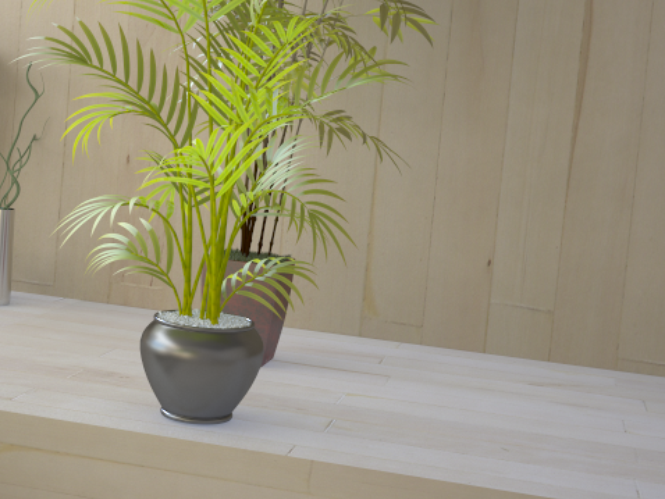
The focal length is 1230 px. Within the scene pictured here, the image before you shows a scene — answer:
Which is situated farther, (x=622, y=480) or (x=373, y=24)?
(x=373, y=24)

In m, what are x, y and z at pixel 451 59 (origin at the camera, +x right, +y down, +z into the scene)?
(0.34, -0.55, 3.59)

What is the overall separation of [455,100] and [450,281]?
0.53 meters

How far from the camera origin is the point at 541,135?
3.56 m

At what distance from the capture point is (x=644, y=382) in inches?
136

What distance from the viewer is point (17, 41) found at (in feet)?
12.6

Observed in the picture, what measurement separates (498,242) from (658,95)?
605mm

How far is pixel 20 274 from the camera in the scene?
390 cm

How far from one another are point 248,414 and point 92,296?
4.44 ft

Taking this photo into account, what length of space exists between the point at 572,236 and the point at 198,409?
1.49 meters

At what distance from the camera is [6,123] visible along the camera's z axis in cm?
386

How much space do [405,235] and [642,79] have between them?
80 cm

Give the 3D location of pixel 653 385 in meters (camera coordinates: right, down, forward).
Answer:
(0.86, 0.36, 3.42)

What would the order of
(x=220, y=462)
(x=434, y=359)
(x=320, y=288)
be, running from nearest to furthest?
(x=220, y=462) → (x=434, y=359) → (x=320, y=288)

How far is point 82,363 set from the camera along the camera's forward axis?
2.98 meters

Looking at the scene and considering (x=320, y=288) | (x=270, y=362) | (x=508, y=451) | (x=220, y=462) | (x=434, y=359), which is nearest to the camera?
(x=220, y=462)

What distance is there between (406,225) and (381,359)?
45 centimetres

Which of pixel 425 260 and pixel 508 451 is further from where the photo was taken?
pixel 425 260

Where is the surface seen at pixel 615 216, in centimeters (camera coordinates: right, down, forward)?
(79, -10, 355)

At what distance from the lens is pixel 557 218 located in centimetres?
358

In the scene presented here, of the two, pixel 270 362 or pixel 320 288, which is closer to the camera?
pixel 270 362

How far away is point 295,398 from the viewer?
112 inches

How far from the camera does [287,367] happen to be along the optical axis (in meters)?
3.17
